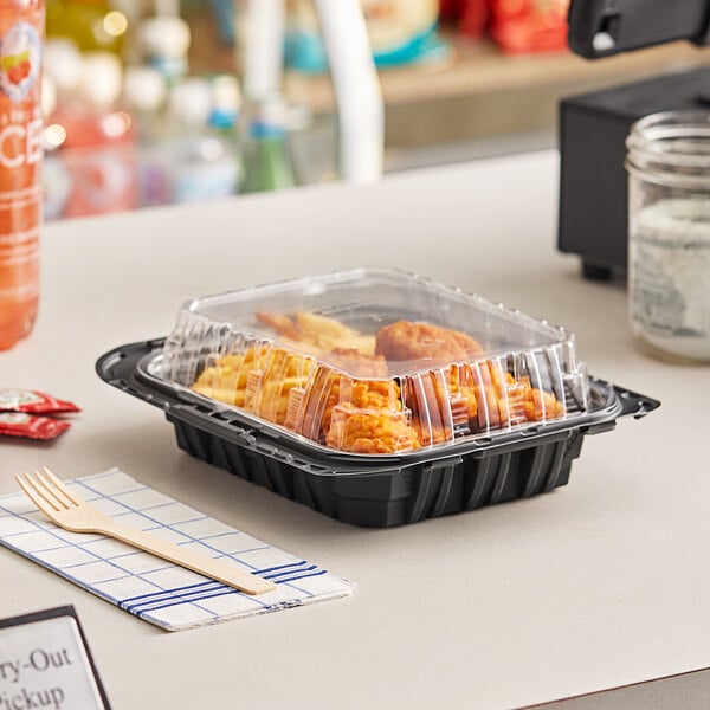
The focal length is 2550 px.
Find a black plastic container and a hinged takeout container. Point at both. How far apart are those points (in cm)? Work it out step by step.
Black plastic container: at (375, 477), depth ~ 116.4 cm
Hinged takeout container: at (372, 392), depth ~ 117.5 cm
Offset across the image ~ 3.9 cm
Depth offset = 117.5 - 116.4 = 1.1 cm
Total distance = sqrt(offset across the image**2 + depth offset**2) = sqrt(3.9**2 + 1.1**2) = 4.1 cm
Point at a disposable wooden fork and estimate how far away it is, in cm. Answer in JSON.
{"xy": [139, 539], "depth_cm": 116.3}
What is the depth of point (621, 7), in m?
1.488
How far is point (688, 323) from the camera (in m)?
1.405
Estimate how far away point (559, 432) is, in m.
1.197
